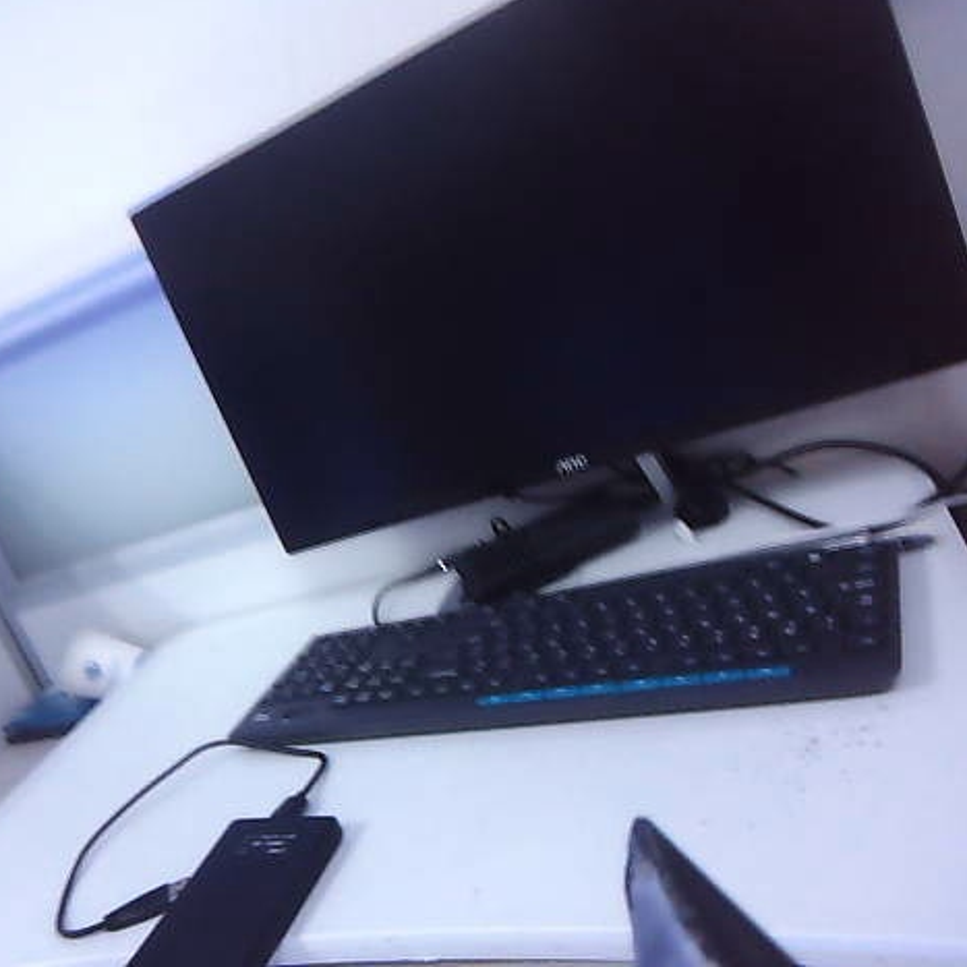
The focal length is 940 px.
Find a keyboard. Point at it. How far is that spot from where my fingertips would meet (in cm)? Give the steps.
Where the fingertips would meet: pixel (265, 833), depth ≈ 9.6 cm
Keyboard: pixel (794, 624), depth ≈ 51.1 cm
Ahead = object depth - fingertip depth = 51.1 - 9.6 = 41.5 cm
Right of the fingertips ≈ 24.7 cm
Down from the fingertips ≈ 4.8 cm
Straight-line distance = sqrt(ahead^2 + right^2 + down^2) = sqrt(41.5^2 + 24.7^2 + 4.8^2) = 48.5 cm
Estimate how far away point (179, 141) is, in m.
0.886
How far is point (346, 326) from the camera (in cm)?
73.2
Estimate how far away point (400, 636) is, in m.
0.716
